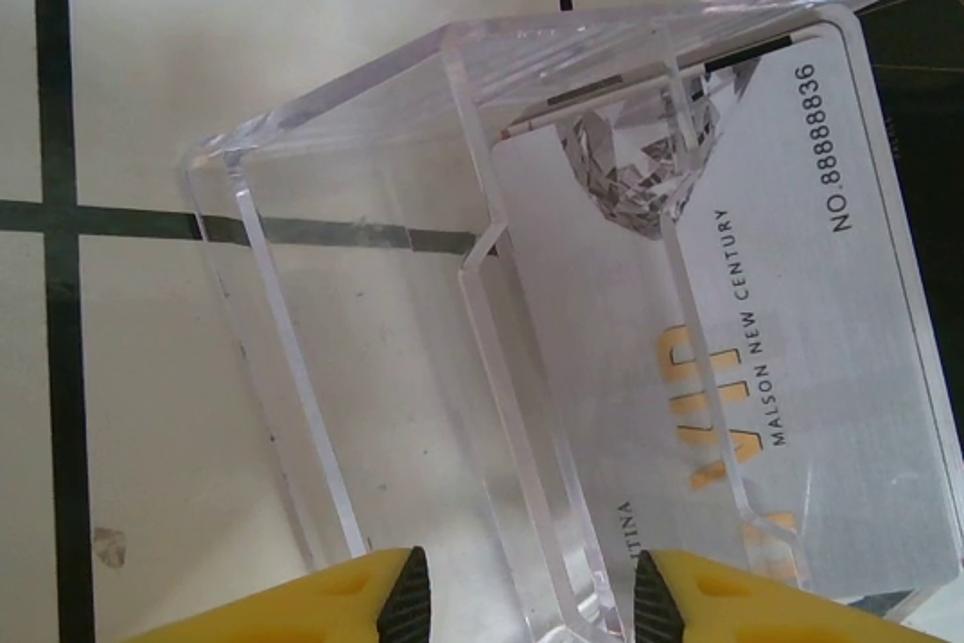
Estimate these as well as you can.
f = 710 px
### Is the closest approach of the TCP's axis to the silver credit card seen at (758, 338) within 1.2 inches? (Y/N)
N

